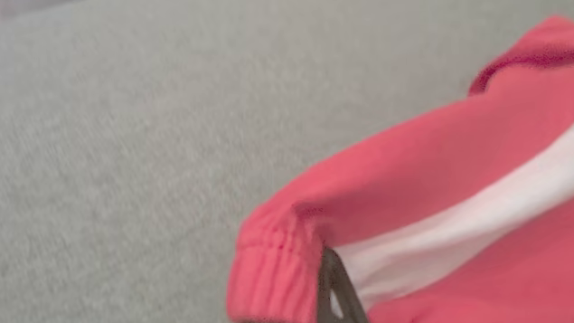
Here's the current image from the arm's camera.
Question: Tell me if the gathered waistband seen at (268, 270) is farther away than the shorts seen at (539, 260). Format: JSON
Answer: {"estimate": false}

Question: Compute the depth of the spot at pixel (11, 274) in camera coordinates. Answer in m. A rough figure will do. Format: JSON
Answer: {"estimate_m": 0.16}

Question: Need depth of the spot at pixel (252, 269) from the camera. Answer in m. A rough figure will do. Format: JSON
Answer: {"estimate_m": 0.08}

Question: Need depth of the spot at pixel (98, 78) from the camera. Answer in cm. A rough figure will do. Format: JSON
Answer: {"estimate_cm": 24}

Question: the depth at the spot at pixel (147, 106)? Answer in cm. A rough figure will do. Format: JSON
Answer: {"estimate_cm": 22}

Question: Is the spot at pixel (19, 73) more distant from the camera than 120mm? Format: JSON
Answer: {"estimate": true}

